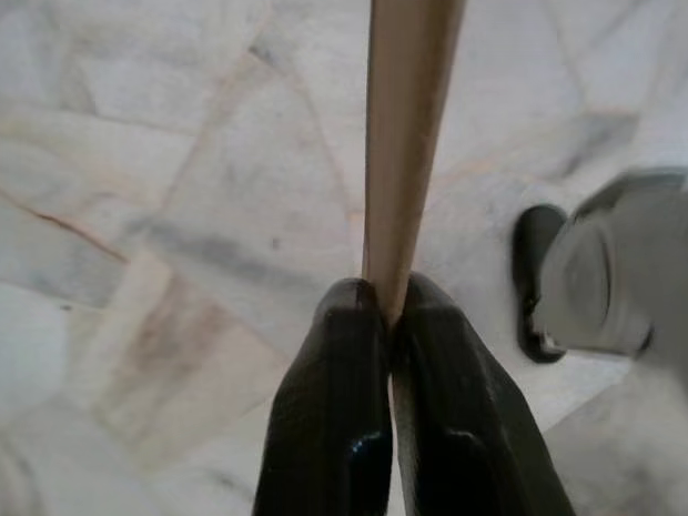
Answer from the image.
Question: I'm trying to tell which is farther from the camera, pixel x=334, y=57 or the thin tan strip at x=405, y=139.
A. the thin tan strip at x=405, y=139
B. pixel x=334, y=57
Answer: B.

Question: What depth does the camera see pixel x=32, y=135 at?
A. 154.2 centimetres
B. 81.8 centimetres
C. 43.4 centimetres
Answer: B.

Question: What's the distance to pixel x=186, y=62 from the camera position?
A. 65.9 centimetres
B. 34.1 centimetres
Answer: A.

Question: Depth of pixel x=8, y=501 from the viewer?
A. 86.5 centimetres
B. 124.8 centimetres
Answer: A.

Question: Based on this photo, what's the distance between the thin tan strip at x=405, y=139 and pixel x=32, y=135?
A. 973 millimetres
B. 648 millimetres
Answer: A.

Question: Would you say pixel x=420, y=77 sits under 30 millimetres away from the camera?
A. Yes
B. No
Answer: B.

